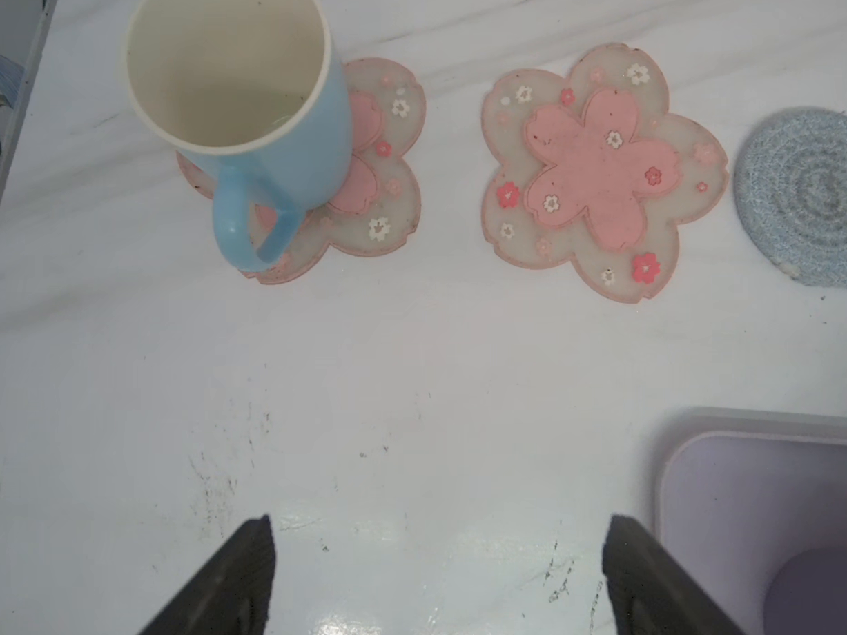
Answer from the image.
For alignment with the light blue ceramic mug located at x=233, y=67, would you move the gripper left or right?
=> Left
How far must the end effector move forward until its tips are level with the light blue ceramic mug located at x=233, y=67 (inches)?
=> 7.6 inches
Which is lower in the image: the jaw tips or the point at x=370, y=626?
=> The point at x=370, y=626
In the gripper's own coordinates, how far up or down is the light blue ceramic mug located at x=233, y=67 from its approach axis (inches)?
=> 2.9 inches up
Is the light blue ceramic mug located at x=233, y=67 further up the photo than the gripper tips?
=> Yes
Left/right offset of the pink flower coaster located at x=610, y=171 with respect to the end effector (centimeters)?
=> 10.4 centimeters to the right
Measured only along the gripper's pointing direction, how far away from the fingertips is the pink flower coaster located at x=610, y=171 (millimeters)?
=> 222 millimeters
